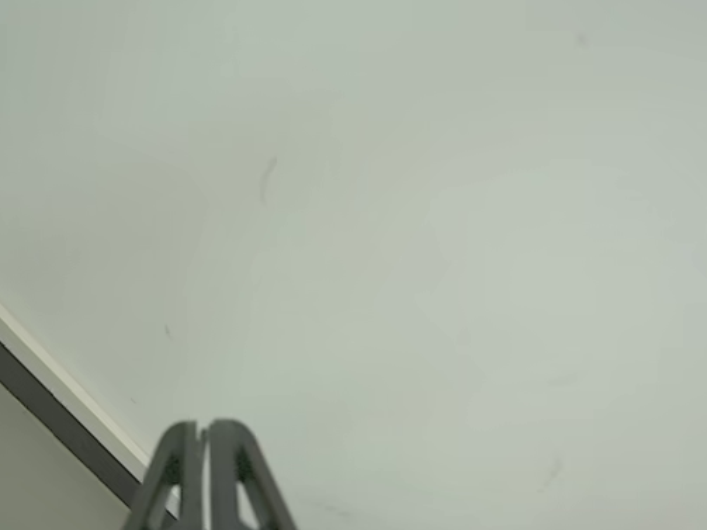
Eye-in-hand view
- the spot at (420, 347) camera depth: 26.8 in
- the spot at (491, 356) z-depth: 27.1 in
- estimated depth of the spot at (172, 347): 26.4 in
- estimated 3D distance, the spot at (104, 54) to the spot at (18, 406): 15.1 in
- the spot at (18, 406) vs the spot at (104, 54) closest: the spot at (104, 54)
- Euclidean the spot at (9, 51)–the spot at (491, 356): 19.9 in
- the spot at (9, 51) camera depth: 21.5 in
